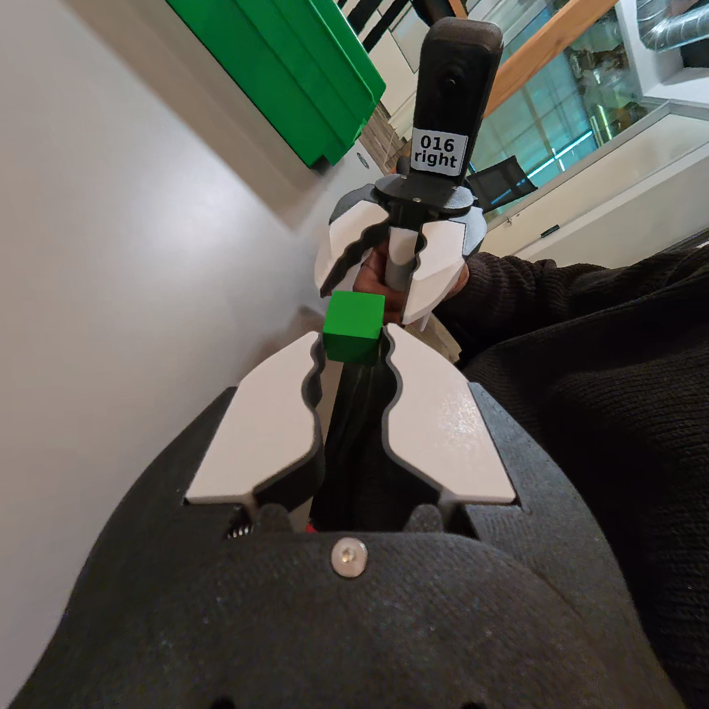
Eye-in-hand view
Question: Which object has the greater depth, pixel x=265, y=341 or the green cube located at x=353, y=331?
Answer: pixel x=265, y=341

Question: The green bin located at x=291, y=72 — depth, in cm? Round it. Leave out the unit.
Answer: 30

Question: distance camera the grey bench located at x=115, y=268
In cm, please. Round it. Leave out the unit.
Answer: 14

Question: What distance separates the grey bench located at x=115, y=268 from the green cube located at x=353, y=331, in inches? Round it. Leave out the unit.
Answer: 5

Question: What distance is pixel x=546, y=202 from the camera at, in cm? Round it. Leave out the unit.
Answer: 320

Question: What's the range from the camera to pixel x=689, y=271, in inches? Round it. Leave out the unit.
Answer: 11

